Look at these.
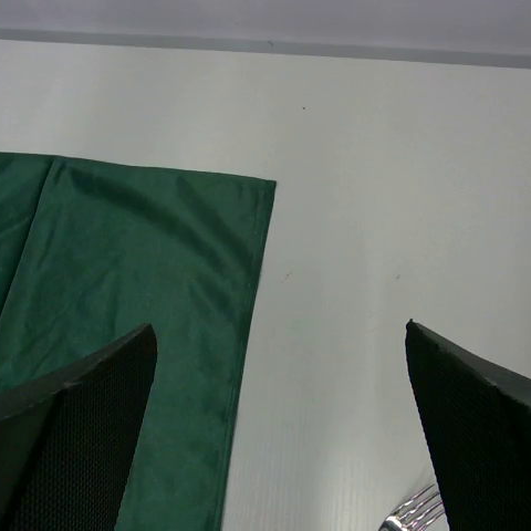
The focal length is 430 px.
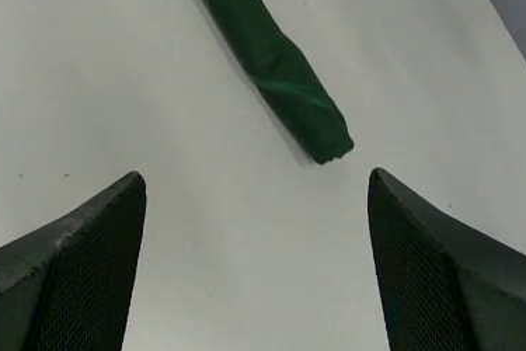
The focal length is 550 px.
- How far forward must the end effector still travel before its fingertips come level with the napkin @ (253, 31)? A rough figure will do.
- Estimated 263 millimeters.
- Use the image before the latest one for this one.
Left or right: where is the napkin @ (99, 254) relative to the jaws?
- Left for the napkin @ (99, 254).
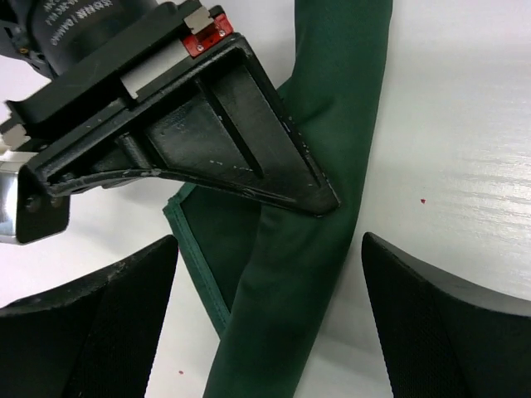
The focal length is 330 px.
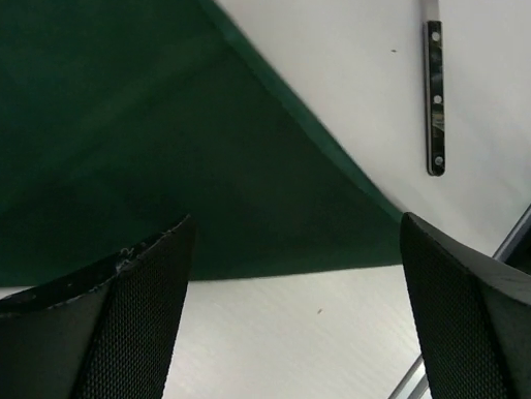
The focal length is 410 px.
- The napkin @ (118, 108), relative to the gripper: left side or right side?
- Left, as far as I can tell.
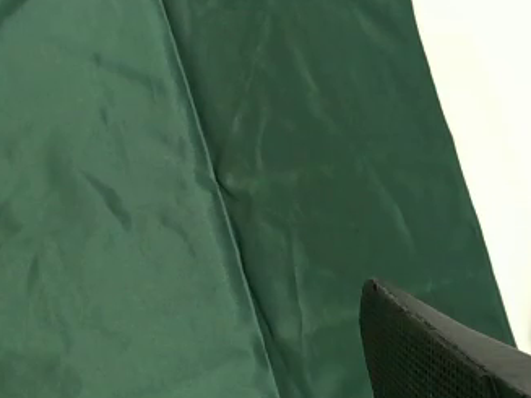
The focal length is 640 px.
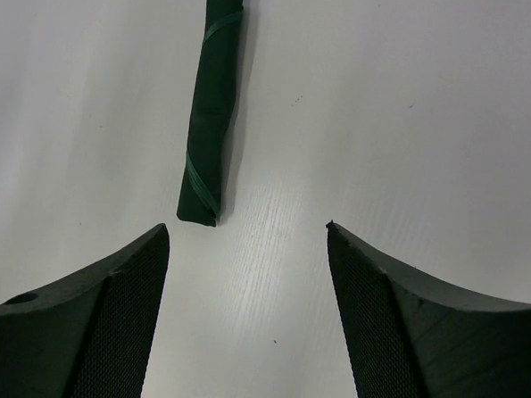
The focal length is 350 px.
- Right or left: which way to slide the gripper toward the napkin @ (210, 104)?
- Easy: left.
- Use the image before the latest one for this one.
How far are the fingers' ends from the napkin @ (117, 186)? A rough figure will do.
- It measures 271 millimeters.
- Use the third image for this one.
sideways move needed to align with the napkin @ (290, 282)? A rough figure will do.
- My estimate is 11 millimeters to the right.
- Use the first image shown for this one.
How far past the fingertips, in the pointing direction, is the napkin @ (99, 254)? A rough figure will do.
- About 208 millimeters along the axis.
